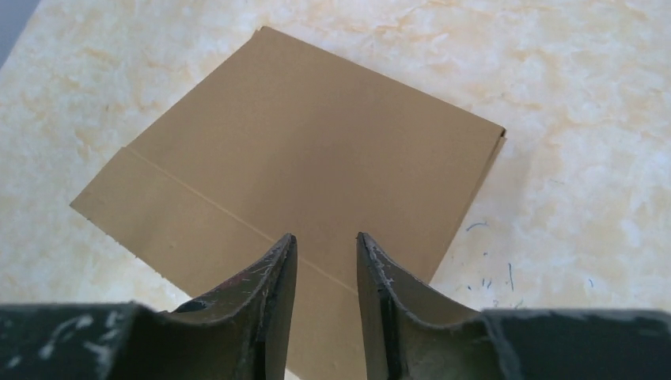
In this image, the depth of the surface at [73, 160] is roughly 442 millimetres.
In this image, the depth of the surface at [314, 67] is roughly 316 millimetres.
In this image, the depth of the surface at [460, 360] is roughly 39 millimetres.
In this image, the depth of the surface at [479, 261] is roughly 323 millimetres.
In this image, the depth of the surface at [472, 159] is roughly 271 millimetres.
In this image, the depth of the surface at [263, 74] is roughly 314 millimetres.
